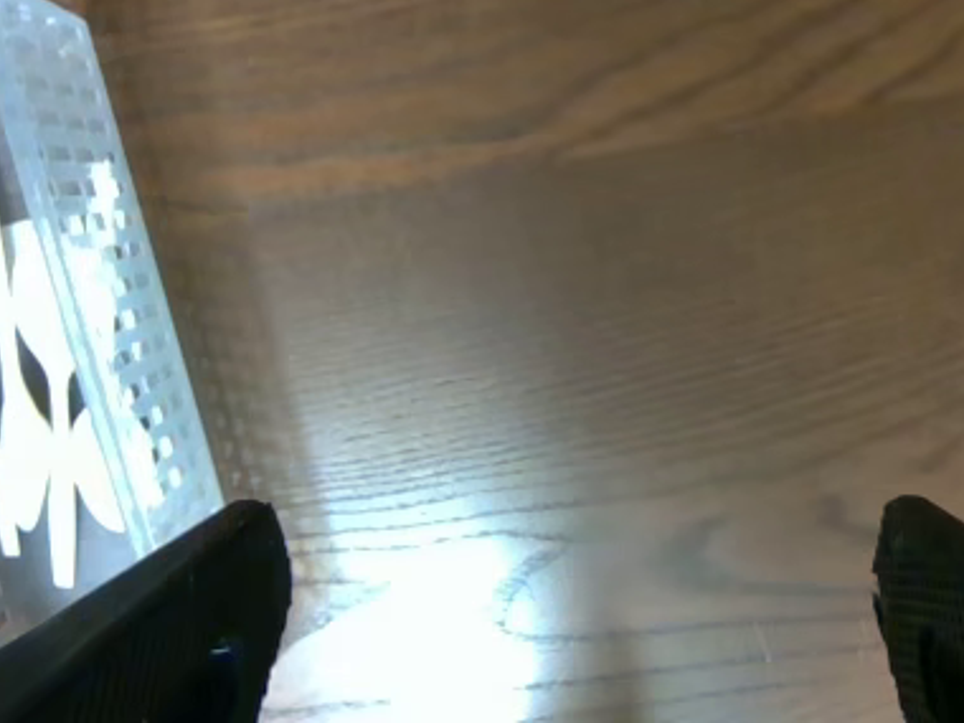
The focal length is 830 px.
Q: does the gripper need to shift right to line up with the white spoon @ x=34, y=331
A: no
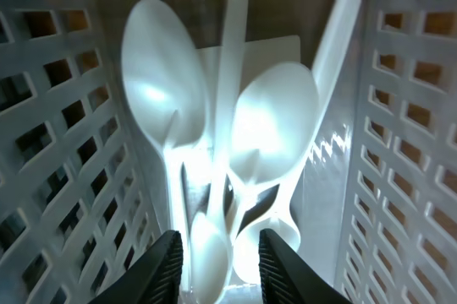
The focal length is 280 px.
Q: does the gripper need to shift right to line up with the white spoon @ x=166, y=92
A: no
